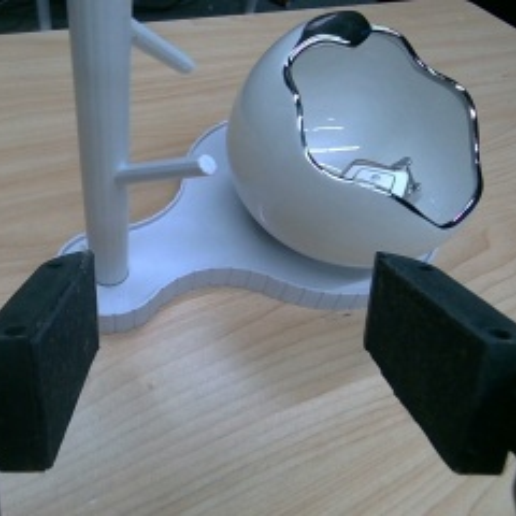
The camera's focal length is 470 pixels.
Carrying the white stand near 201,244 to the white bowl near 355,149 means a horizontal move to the right in the frame.
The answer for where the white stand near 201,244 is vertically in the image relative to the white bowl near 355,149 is down.
